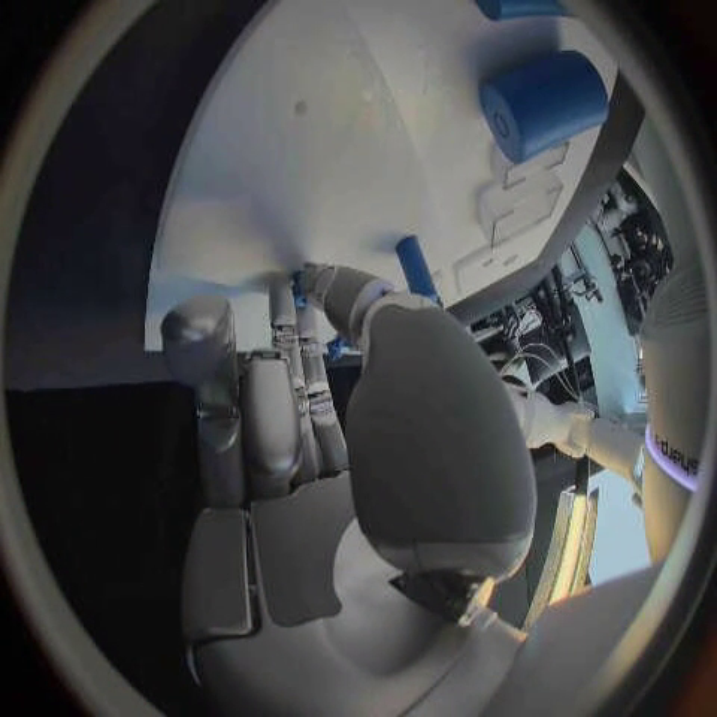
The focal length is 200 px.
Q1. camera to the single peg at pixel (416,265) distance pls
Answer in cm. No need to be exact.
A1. Close to 12 centimetres.

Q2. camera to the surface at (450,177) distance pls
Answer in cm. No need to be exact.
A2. Close to 9 centimetres.

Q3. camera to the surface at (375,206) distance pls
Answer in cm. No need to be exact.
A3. Close to 10 centimetres.

